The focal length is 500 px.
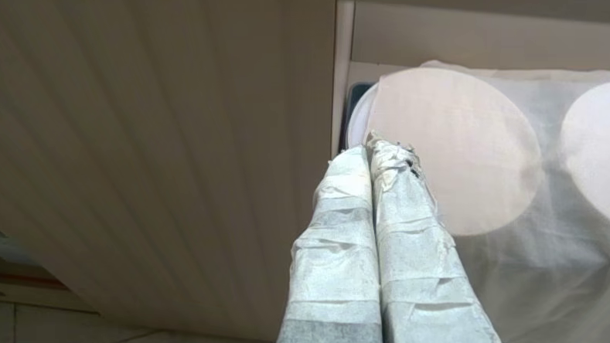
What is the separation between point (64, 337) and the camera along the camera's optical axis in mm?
969

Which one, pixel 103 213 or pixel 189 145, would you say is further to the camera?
pixel 103 213

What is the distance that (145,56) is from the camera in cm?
30.4

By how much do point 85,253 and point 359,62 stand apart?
18.72 inches

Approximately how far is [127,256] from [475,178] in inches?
17.20

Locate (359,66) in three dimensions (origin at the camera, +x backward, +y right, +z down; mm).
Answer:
(-745, 81, -157)

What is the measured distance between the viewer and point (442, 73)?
64.8cm

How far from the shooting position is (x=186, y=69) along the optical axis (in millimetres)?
307

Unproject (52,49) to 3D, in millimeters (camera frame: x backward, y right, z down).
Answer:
(-312, -156, -75)

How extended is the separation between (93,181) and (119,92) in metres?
0.154

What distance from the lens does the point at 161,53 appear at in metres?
0.299

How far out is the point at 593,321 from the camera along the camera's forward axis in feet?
2.021

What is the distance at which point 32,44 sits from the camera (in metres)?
0.311

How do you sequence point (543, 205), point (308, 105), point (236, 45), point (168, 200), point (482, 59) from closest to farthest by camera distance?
point (236, 45), point (308, 105), point (168, 200), point (543, 205), point (482, 59)

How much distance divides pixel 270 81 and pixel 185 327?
0.715 metres

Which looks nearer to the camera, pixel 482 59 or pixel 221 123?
pixel 221 123

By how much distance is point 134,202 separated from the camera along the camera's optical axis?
48.2 cm

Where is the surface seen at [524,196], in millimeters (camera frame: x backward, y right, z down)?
(-559, 254, 29)

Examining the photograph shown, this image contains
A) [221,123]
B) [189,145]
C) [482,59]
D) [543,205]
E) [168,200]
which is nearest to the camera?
[221,123]

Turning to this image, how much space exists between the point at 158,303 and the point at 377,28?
1.770ft

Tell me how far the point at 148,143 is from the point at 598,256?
1.615ft

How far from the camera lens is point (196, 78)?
1.026ft
